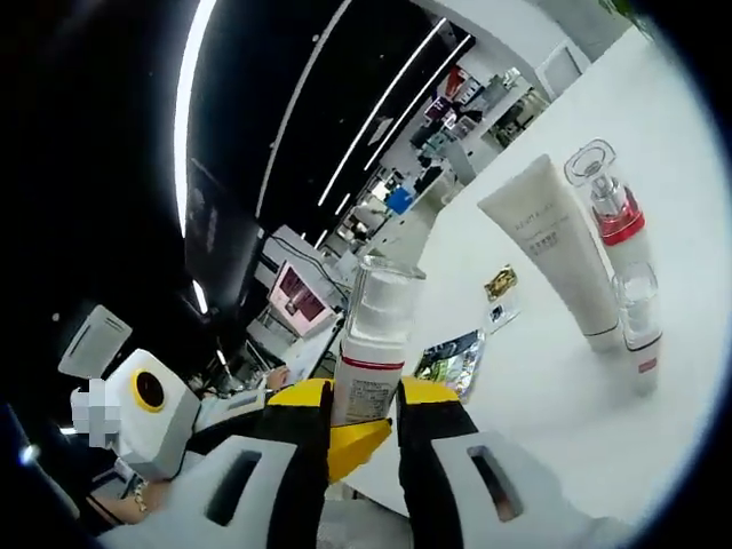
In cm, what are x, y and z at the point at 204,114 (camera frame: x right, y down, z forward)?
(-157.4, -160.5, 162.2)

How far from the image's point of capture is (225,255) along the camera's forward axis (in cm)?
70.9

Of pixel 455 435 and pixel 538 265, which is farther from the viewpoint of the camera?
pixel 538 265

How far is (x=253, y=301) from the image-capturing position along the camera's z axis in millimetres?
5314

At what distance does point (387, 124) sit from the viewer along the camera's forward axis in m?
5.013

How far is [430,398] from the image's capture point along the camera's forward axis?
87mm

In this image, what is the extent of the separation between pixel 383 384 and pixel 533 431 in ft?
0.626

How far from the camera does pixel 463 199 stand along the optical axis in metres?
0.930

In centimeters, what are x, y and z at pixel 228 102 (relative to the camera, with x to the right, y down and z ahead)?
(-140.0, -181.4, 175.1)

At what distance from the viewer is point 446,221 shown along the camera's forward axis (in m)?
0.958

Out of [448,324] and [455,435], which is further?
[448,324]

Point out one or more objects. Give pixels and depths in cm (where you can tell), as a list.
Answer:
- white tube [555, 246]: 11.8 cm
- small clear bottle [638, 315]
- white table [549, 400]: 15.9 cm
- red-banded pump bottle [613, 206]

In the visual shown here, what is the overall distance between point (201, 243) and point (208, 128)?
2.082 m

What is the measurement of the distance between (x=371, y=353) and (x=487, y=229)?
0.573 meters

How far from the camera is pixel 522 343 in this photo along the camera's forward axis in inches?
9.74

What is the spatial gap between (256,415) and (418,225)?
9.073 feet

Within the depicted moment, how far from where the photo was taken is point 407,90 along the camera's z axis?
4394 mm

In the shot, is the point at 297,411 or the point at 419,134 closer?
the point at 297,411
